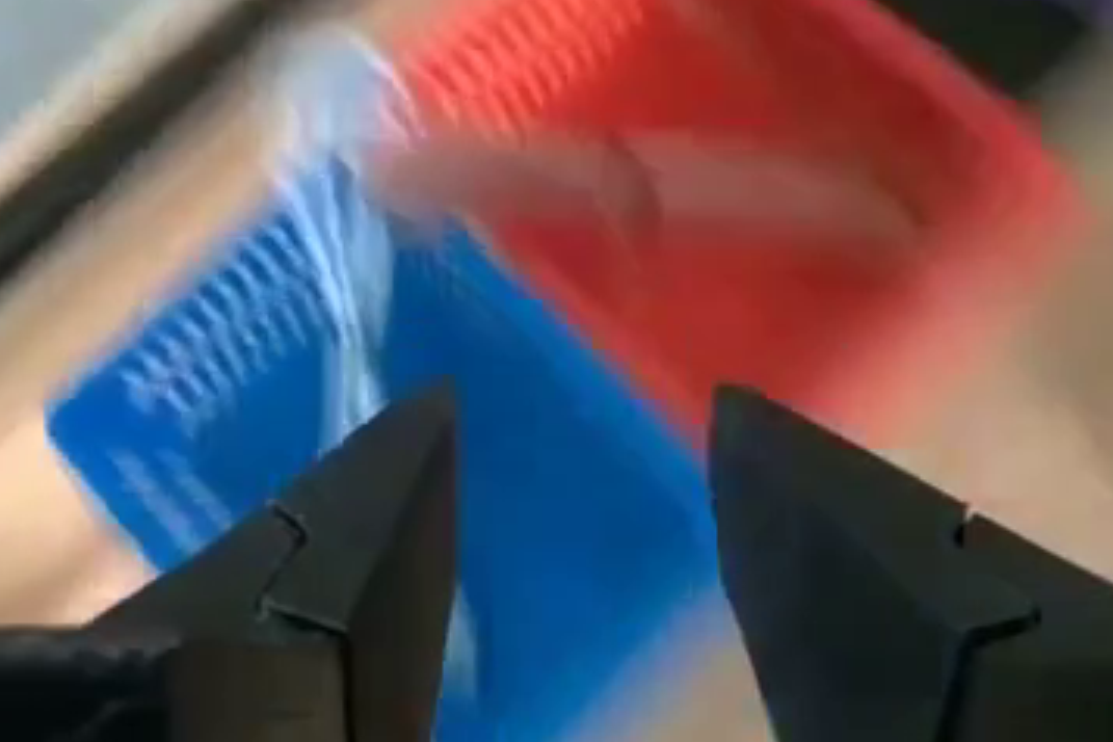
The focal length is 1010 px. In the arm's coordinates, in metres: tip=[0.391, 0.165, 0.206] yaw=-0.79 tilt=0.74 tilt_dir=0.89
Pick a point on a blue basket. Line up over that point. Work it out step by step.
Blue basket: at (191, 428)
Where the gripper would land: (602, 576)
Gap right in the picture ≈ -0.112 m
Gap up in the picture ≈ 0.040 m
Picture right, in the arm's axes = (cos(yaw), sin(yaw)) = (cos(-0.79), sin(-0.79)) = (0.704, -0.710)
Picture up, in the arm's axes = (-sin(yaw), cos(yaw)) = (0.710, 0.704)
Move = gap right × picture right + gap up × picture up = -0.112 × (0.704, -0.710) + 0.040 × (0.710, 0.704) = (-0.050, 0.108) m
Target = tip + move = (0.391, 0.165) + (-0.050, 0.108) = (0.341, 0.273) m
Length of the move = √((-0.050)² + 0.108²) = 0.119 m
Lined up to begin with (within 0.02 m)? 0.119 ≥ 0.02, so no
